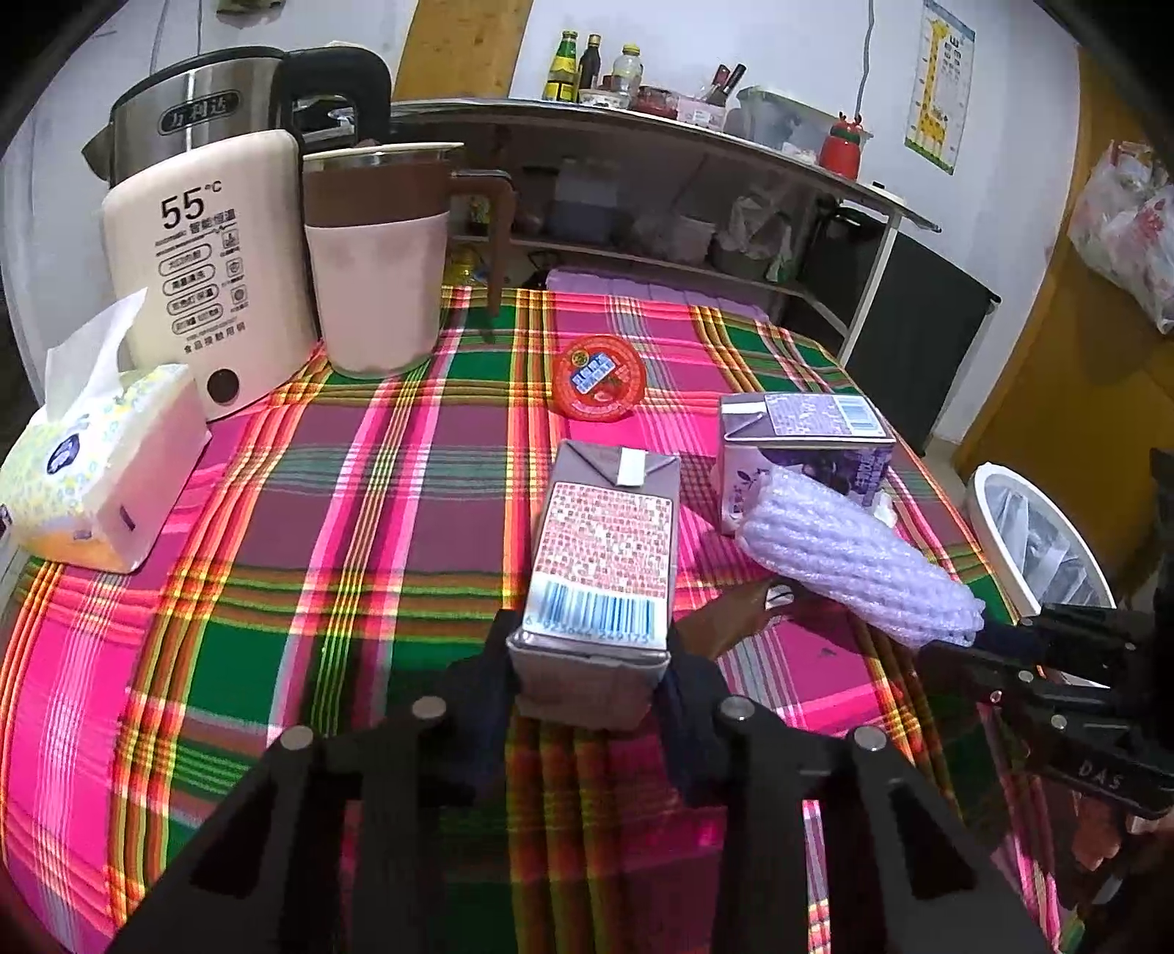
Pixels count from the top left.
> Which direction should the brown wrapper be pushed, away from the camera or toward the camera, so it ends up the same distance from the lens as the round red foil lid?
away from the camera
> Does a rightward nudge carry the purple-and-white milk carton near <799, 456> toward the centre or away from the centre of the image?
away from the centre
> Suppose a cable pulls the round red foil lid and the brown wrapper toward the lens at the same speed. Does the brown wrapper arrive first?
yes
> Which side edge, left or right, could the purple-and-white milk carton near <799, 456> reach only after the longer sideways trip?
left
